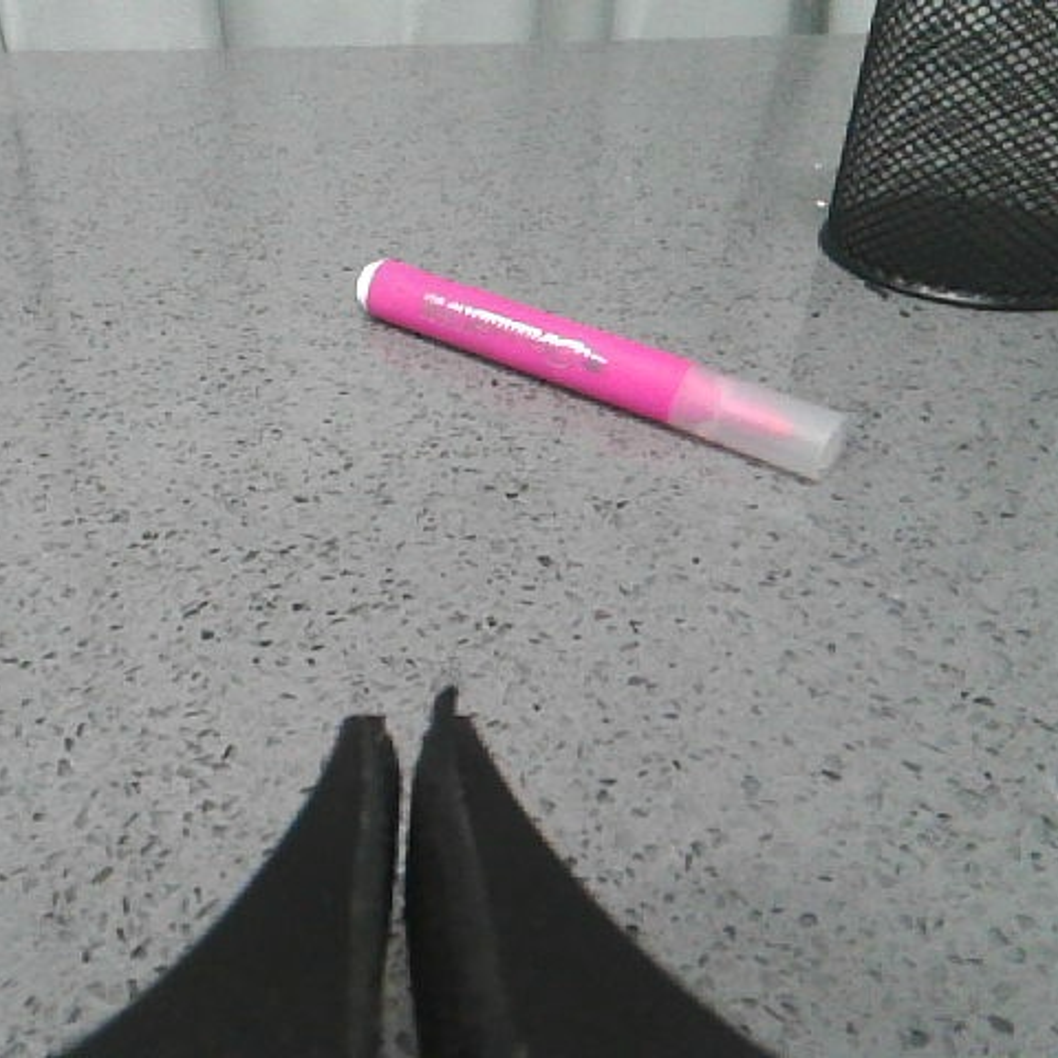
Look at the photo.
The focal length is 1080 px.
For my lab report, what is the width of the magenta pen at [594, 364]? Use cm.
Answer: Just about 1.6cm.
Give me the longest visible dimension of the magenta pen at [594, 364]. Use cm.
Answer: I'd guess 13.2cm.
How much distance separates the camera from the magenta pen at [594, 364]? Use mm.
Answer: Looks like 259mm.
